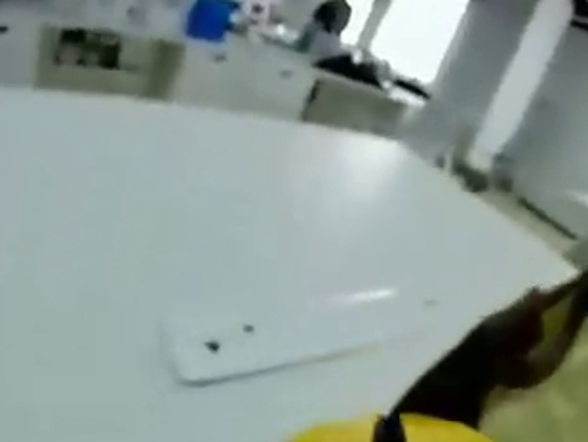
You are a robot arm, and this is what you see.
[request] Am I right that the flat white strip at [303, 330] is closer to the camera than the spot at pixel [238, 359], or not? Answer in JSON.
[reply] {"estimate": false}
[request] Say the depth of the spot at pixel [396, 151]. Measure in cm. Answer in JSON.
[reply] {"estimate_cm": 94.1}
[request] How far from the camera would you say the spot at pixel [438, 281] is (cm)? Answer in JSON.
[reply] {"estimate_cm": 42.8}
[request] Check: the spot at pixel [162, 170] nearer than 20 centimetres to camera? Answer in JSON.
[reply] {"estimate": false}
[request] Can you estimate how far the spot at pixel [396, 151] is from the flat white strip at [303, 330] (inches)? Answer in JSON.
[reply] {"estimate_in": 28.8}
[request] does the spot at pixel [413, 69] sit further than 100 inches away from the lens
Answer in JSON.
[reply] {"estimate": true}
